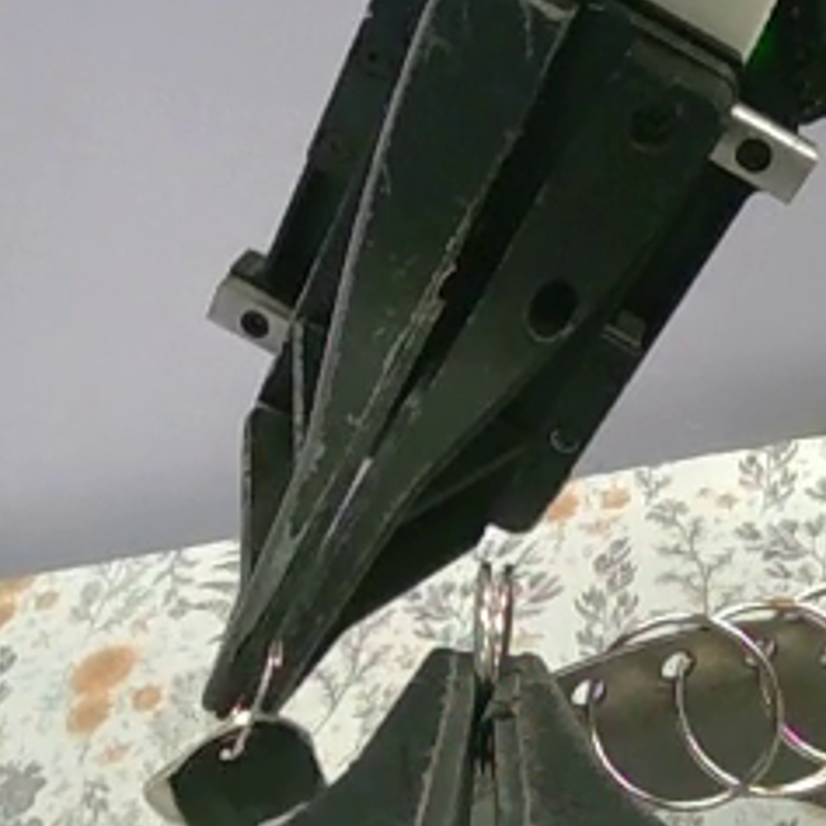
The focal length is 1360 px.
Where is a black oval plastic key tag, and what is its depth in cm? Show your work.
Position in the image: (256, 771)
Edge pixels: (187, 825), (304, 732)
Span in the image = √((304 − 187)² + (825 − 732)²) = 149 px
Actual span ≈ 2.1 cm
Depth = focal length × actual span ÷ span in the image = 1360 × 2.1 ÷ 149 = 19.2 cm
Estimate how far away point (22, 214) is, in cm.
85.5
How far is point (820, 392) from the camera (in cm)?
86.3
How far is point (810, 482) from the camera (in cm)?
77.7
